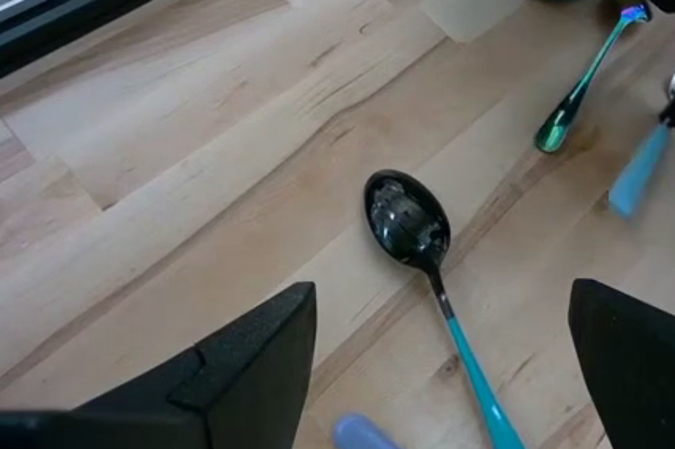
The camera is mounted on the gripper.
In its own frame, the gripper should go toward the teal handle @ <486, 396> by 34 millimeters right and 122 millimeters down.
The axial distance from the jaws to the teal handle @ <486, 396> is 117 millimeters.
